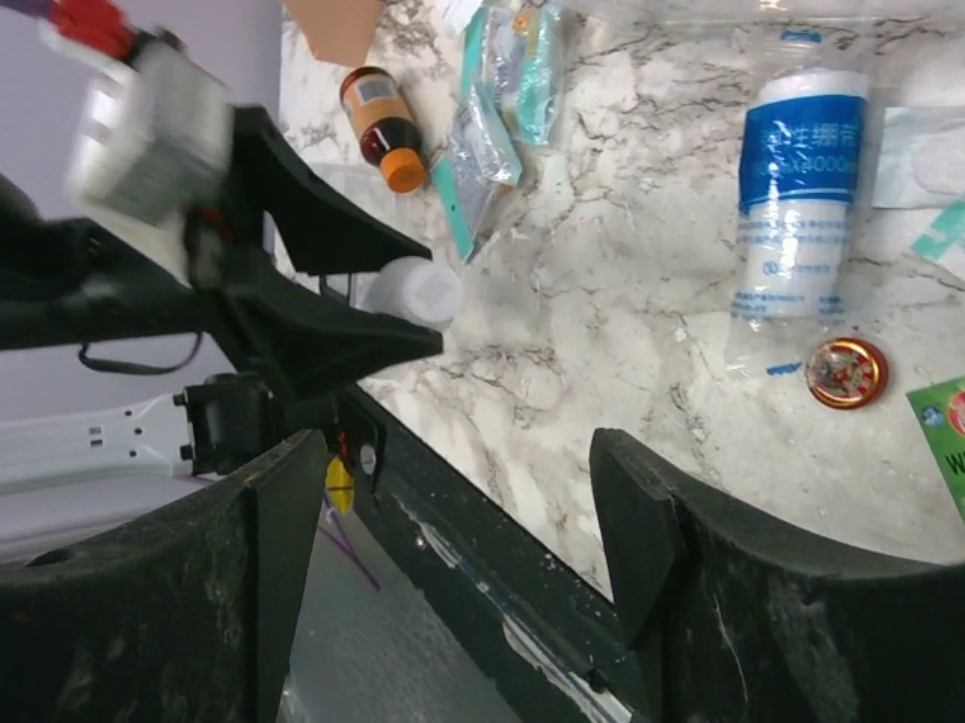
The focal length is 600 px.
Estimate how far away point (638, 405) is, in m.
0.29
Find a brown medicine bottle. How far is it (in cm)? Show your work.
Location: (389, 139)
Edges: (359, 142), (411, 116)
Size in the image = √((411 − 359)² + (142 − 116)²) = 58 px
True size ≈ 4.1 cm
Depth = focal length × true size / size in the image = 600 × 4.1 / 58 = 42.4 cm
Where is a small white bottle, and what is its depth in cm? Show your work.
Location: (413, 289)
Edges: (405, 320), (422, 259)
Size in the image = √((422 − 405)² + (320 − 259)²) = 63 px
True size ≈ 3.0 cm
Depth = focal length × true size / size in the image = 600 × 3.0 / 63 = 28.6 cm
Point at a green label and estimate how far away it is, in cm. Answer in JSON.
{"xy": [940, 405], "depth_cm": 17.5}
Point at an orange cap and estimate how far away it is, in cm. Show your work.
Location: (403, 172)
Edges: (393, 151), (412, 188)
Size in the image = √((412 − 393)² + (188 − 151)²) = 42 px
True size ≈ 2.8 cm
Depth = focal length × true size / size in the image = 600 × 2.8 / 42 = 40.0 cm
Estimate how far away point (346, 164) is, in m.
0.56
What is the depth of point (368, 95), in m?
0.43
